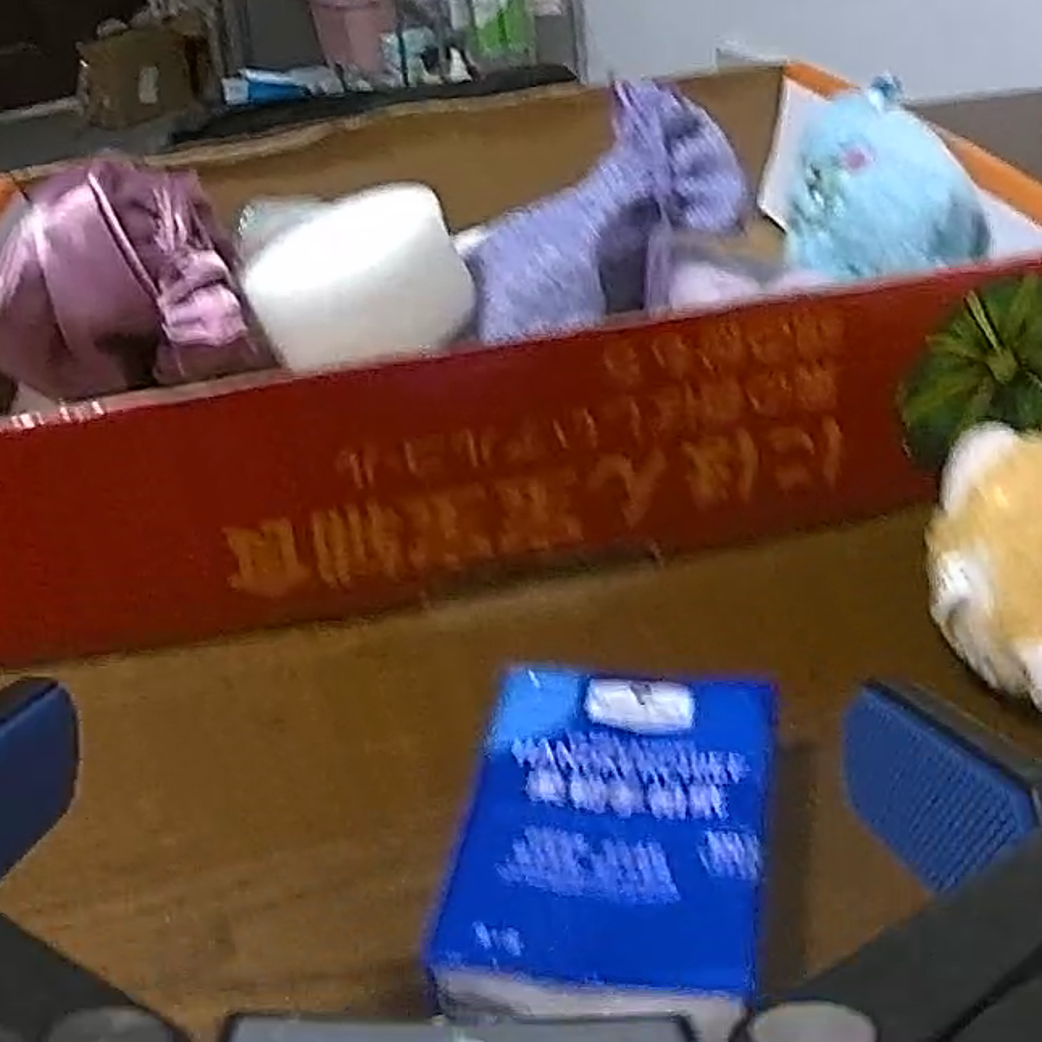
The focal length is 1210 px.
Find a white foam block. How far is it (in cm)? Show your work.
Pixel: (357, 271)
Edges: (241, 292), (461, 259)
Apparent span = √((461 - 241)² + (292 - 259)²) = 222 px
Physical span ≈ 6.2 cm
Depth = focal length × physical span / apparent span = 1210 × 6.2 / 222 = 33.8 cm
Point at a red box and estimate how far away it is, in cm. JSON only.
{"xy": [471, 476], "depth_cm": 28.1}
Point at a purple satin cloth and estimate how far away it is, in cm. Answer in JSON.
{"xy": [116, 279], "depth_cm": 30.9}
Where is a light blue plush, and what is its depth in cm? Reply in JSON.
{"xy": [876, 192], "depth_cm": 34.5}
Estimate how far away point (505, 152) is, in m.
0.482
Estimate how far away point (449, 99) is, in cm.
126.9
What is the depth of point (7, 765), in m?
0.117
